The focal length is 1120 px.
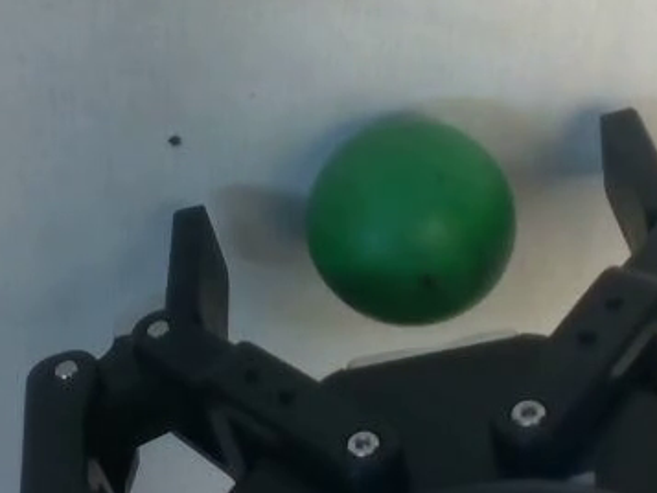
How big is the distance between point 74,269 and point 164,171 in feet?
0.12

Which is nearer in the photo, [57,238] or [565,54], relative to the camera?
[565,54]

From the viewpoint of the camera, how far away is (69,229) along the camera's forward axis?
0.27 m

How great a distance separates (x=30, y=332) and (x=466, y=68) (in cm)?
12.9

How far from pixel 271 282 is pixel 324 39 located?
0.213 feet

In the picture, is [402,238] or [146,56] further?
[146,56]

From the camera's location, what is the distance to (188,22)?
9.28 inches

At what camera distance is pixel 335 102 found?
0.25m

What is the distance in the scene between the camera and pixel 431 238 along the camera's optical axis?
0.22m

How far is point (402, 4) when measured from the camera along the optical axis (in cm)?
23.3

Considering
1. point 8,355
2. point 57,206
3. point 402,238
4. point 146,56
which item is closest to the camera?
point 402,238

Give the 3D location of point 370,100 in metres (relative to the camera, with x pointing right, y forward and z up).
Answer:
(0.009, 0.246, 0.031)

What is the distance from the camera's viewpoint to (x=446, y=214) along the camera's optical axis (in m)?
0.22

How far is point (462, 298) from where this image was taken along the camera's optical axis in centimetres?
22.8

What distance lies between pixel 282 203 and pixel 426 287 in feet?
0.17

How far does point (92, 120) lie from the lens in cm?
24.9

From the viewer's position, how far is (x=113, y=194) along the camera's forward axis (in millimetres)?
260

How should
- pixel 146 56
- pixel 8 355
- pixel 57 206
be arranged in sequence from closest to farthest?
pixel 146 56 → pixel 57 206 → pixel 8 355

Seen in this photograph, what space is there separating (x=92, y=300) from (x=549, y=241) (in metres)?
0.11

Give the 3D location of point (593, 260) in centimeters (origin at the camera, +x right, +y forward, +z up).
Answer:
(6.2, 26.9, -0.3)

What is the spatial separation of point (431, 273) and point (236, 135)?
0.06 metres

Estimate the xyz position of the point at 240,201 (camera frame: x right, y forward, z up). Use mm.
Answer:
(-21, 261, 11)

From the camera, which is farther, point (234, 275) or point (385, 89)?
point (234, 275)
